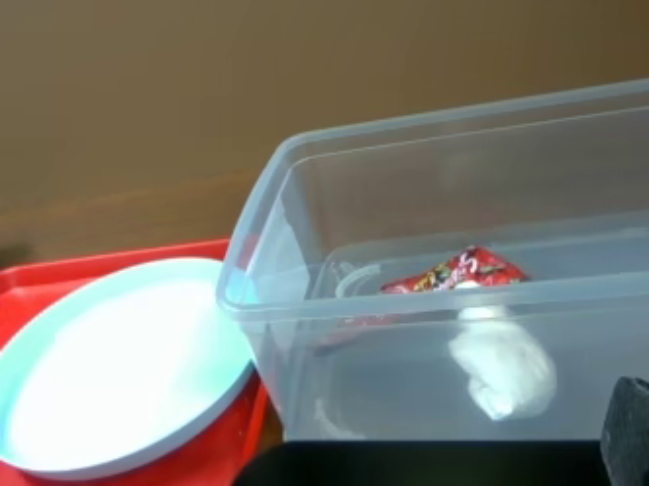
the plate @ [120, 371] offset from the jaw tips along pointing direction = 9.4 in
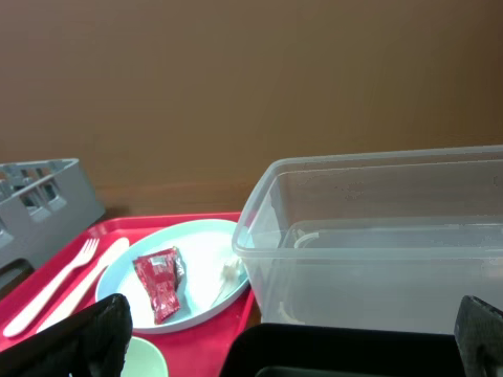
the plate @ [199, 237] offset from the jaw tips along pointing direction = 12.3 in
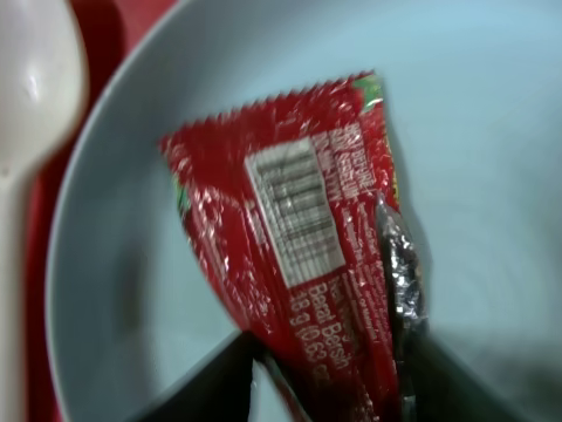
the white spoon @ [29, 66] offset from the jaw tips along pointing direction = 1.3 in
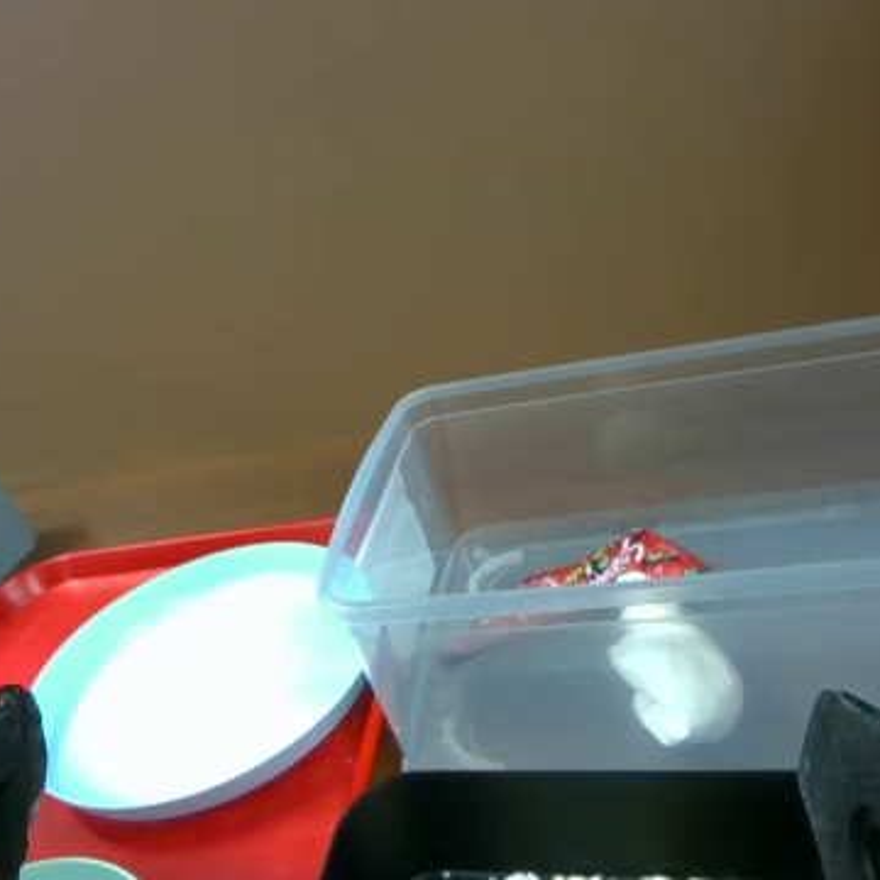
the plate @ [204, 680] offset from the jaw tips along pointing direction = 9.5 in
